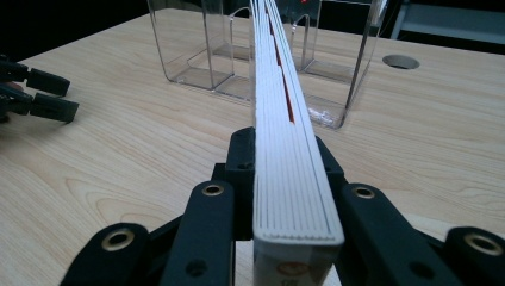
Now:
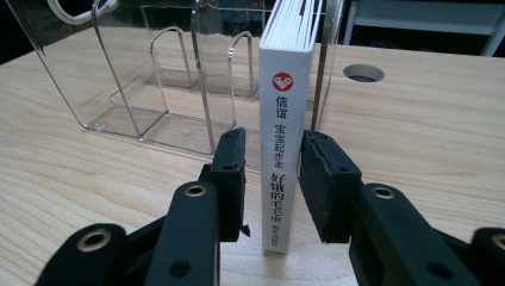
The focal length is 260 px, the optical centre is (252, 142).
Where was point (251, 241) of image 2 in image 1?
hidden
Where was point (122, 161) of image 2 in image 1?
[198, 104]
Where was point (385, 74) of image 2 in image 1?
[420, 64]
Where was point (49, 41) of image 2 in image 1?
[159, 9]
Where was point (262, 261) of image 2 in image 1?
hidden
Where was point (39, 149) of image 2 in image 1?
[136, 91]
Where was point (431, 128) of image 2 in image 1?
[453, 107]
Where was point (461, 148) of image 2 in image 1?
[476, 123]
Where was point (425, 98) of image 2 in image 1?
[453, 85]
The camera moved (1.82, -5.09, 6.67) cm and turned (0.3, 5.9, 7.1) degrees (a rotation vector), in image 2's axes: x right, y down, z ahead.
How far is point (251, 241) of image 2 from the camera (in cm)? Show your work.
In image 1: hidden, so can't triangulate
Depth ≈ 17.2 cm
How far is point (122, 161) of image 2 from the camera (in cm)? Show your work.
In image 1: (198, 104)
Lens distortion: small
Without the rotation = (198, 104) rotated by (-0.3, -5.9, -7.1) degrees = (165, 113)
Parallax in y = 113 − 161 = -48 px
Pixels from centre = 113 − 142 = -29 px
Depth = (focal length × move down − pixels from centre × move ahead) ÷ parallax = (260 × (-5.09) − (-29) × 6.67) ÷ (-48) = (-1323.4 − (-193.43)) ÷ (-48) = -1129.97 ÷ (-48) = 23.5 cm
